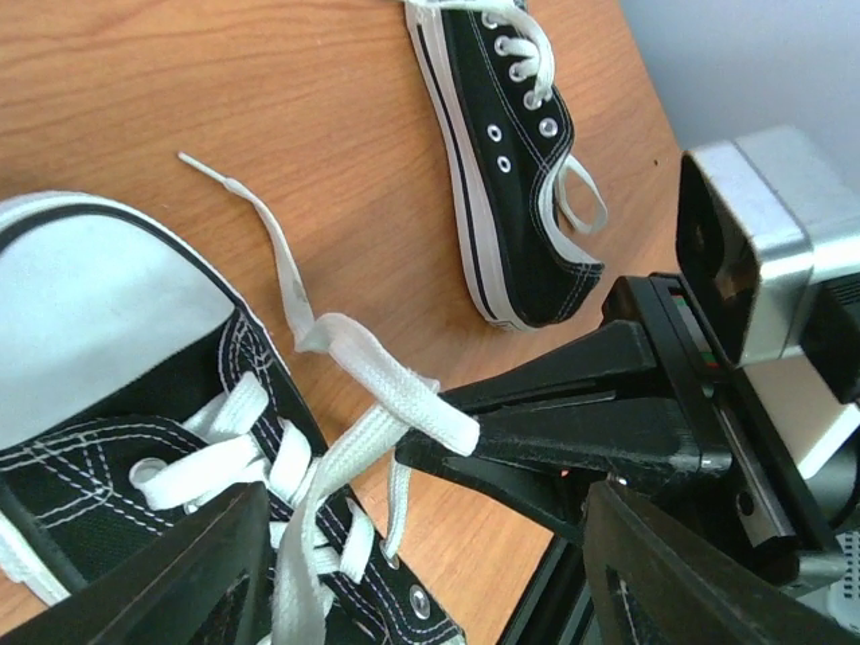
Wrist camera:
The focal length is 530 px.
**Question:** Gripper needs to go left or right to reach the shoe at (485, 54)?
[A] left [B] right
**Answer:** B

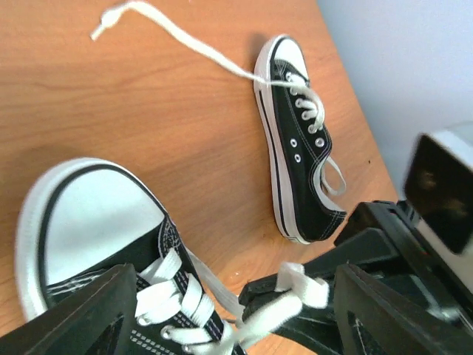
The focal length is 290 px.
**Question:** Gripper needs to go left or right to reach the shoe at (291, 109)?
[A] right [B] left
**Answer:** A

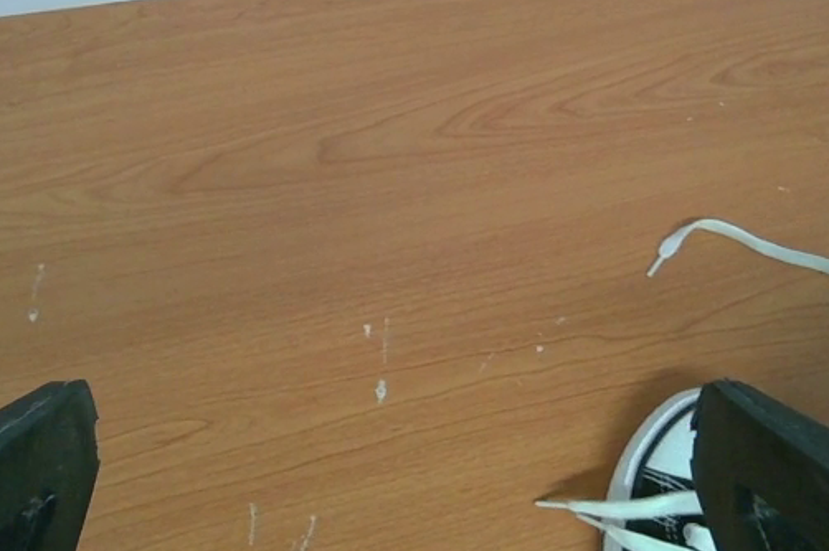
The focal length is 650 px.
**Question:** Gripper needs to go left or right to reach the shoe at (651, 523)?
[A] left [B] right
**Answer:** B

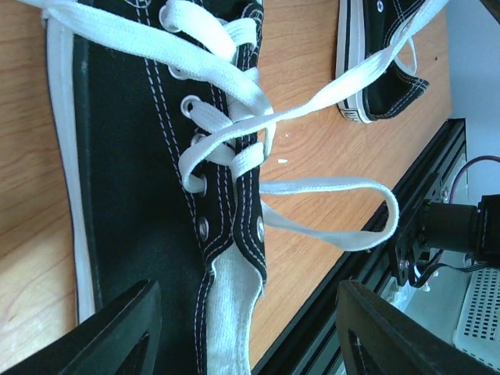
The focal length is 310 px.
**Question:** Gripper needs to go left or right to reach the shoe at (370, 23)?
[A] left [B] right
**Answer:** B

